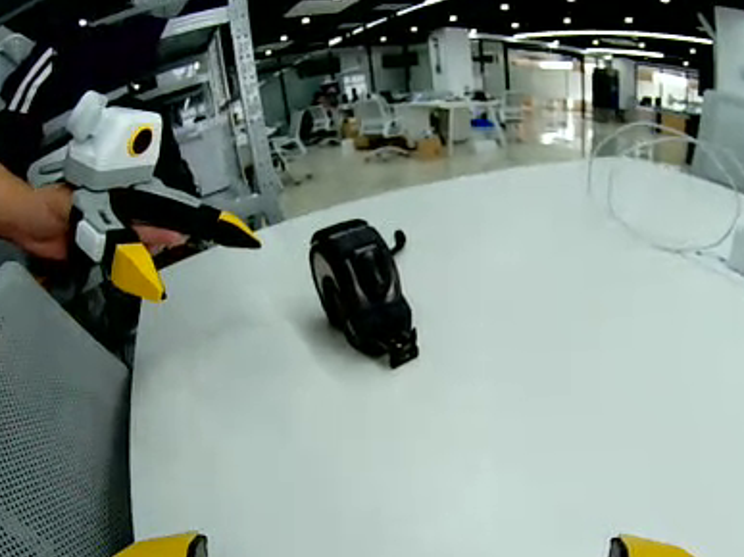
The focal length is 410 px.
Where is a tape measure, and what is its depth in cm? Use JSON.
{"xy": [362, 287], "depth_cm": 27.3}
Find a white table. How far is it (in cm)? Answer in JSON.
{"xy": [558, 425], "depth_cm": 21.7}
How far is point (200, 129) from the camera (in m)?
1.033
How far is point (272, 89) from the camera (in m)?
4.738
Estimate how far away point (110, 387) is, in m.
0.284
